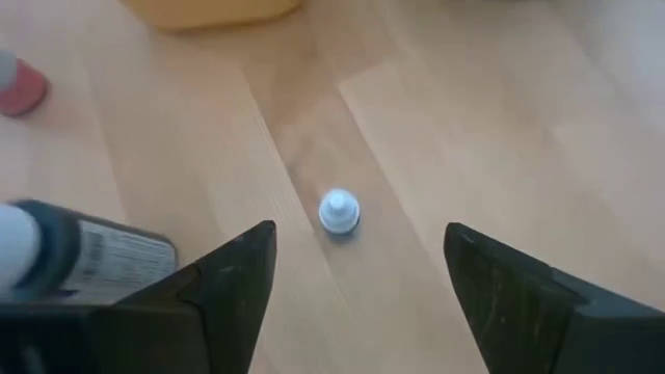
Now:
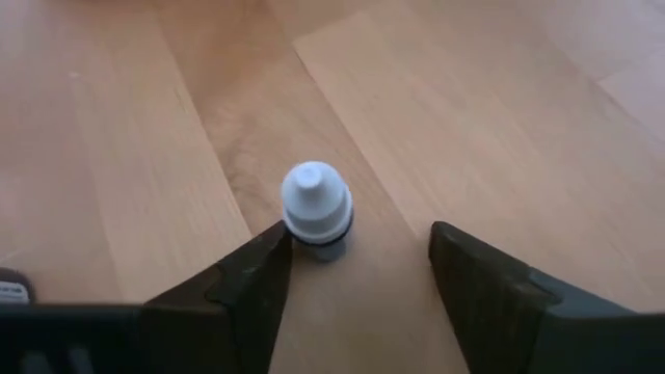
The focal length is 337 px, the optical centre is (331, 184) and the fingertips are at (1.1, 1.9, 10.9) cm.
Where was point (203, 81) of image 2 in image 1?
[273, 109]
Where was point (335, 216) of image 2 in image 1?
[349, 220]
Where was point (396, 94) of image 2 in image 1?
[407, 129]
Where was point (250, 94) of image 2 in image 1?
[306, 120]
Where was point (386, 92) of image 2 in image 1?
[400, 127]
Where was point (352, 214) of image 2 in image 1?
[359, 219]
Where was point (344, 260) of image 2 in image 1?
[356, 242]
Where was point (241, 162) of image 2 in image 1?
[301, 171]
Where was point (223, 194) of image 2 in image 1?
[290, 193]
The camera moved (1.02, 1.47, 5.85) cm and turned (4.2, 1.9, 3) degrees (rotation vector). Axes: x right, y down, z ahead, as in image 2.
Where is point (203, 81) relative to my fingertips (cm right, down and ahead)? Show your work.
Same point in image 1: (273, 109)
Lens distortion: small
With the camera's turn undone = (273, 109) rotated by (-4.2, -1.9, -3) degrees = (259, 138)
Parallax in y = 138 - 81 = 57 px
Pixels from centre = 138 - 184 = -46 px
Depth = (focal length × move down - pixels from centre × move ahead) / parallax = (337 × 1.47 - (-46) × 5.85) / 57 = (495.39 - (-269.1)) / 57 = 764.49 / 57 = 13.4 cm
Right of the camera = (x - centre x) × depth / focal length = (203 - 331) × 13.4 / 337 = -5.1 cm
Down from the camera = (y - centre y) × depth / focal length = (81 - 184) × 13.4 / 337 = -4.1 cm
From the fingertips = (right, down, depth) - fingertips = (-5.1, -4.1, 13.4) - (1.1, 1.9, 10.9) = (-6.2, -6.0, 2.5) cm
Between the fingers? no
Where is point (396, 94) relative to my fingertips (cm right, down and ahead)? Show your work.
Same point in image 1: (407, 129)
Lens distortion: small
With the camera's turn undone = (407, 129) rotated by (-4.2, -1.9, -3) degrees = (392, 151)
Parallax in y = 151 - 94 = 57 px
Pixels from centre = 151 - 184 = -33 px
Depth = (focal length × move down - pixels from centre × move ahead) / parallax = (337 × 1.47 - (-33) × 5.85) / 57 = (495.39 - (-193.05)) / 57 = 688.44 / 57 = 12.1 cm
Right of the camera = (x - centre x) × depth / focal length = (396 - 331) × 12.1 / 337 = 2.3 cm
Down from the camera = (y - centre y) × depth / focal length = (94 - 184) × 12.1 / 337 = -3.2 cm
From the fingertips = (right, down, depth) - fingertips = (2.3, -3.2, 12.1) - (1.1, 1.9, 10.9) = (1.2, -5.1, 1.2) cm
Between the fingers? no
